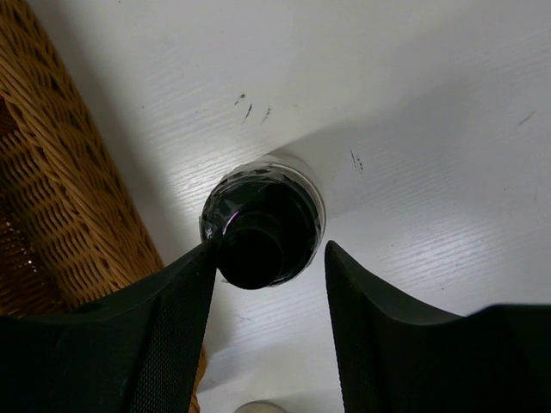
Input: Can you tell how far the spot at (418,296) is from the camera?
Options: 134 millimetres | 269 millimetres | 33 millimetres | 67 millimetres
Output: 269 millimetres
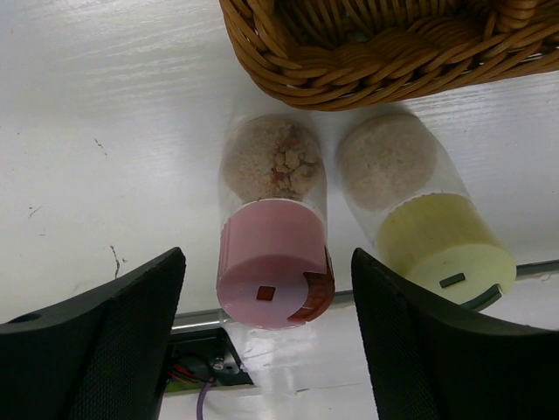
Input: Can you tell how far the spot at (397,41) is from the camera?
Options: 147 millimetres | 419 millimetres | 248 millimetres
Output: 147 millimetres
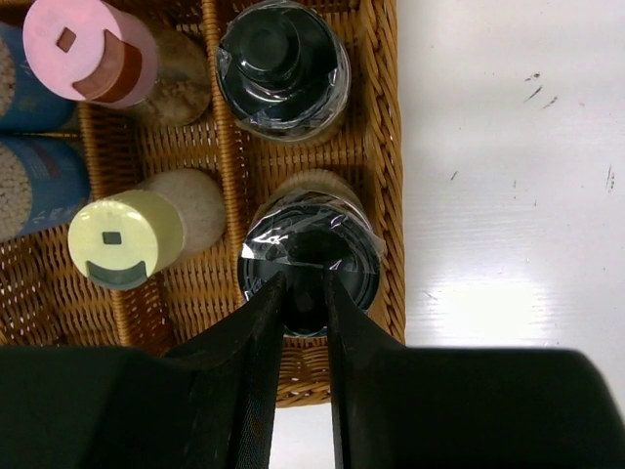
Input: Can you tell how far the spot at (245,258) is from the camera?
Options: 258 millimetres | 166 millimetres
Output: 166 millimetres
